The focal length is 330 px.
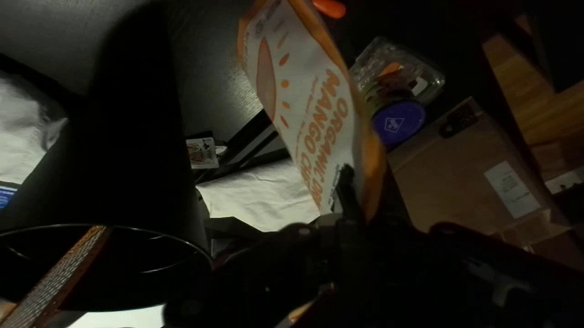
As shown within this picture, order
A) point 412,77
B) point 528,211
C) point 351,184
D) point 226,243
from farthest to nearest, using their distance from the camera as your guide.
point 226,243 → point 528,211 → point 412,77 → point 351,184

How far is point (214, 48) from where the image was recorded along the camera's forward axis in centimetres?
51.1

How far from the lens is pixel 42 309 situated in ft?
0.825

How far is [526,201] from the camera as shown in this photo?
662 millimetres

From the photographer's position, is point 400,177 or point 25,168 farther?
point 400,177

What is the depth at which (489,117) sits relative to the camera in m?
0.635

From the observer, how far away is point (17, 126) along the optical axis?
0.492 metres

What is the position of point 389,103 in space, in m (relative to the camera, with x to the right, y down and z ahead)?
(0.137, -0.090, 0.481)

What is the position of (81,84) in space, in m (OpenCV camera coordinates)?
(-0.331, -0.128, 0.521)

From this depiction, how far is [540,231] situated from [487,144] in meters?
0.220

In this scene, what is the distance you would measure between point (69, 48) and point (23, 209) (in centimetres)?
24.8

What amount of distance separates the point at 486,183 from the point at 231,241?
69.9 centimetres

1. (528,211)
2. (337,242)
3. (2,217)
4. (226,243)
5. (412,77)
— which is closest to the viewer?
(337,242)

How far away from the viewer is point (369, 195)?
150mm

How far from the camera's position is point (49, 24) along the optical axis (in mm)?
443

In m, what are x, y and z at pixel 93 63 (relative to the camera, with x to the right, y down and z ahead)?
(-0.299, -0.154, 0.497)

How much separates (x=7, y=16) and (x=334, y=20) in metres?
0.433

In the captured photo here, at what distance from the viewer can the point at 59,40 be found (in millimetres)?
461

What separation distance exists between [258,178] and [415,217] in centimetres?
37.2

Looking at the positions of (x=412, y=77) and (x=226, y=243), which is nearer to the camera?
(x=412, y=77)

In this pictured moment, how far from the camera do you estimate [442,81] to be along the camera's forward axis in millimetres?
533

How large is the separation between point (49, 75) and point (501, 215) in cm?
84.5
